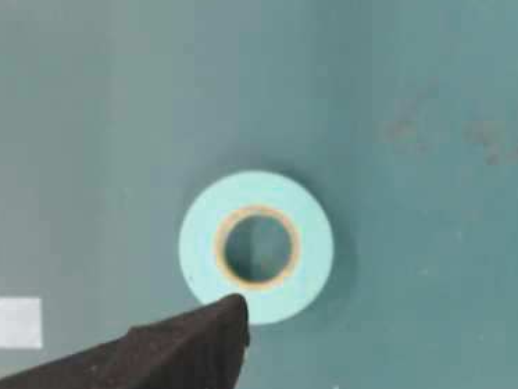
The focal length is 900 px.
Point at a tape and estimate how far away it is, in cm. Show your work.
Position in the image: (254, 189)
Edge pixels: (184, 214), (329, 275)
Size in the image = √((329 - 184)² + (275 - 214)²) = 157 px
Physical size ≈ 5.5 cm
Distance from the camera = focal length · physical size / size in the image = 900 · 5.5 / 157 = 31.5 cm
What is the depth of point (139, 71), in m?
0.33
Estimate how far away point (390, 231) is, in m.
0.33
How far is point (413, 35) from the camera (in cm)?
33.1
